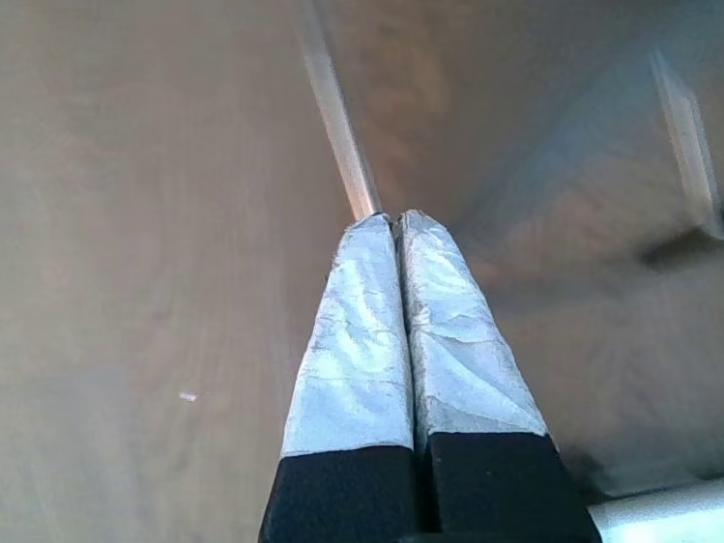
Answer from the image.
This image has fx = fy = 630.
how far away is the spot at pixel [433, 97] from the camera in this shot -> About 64.9 cm.
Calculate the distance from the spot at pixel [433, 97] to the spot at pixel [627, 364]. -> My estimate is 33.2 cm.
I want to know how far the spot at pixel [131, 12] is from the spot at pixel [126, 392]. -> Best guess: 37.6 cm.
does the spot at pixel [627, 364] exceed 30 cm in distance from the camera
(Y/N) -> Y
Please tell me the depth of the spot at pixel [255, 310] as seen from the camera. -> 58.6 cm from the camera.
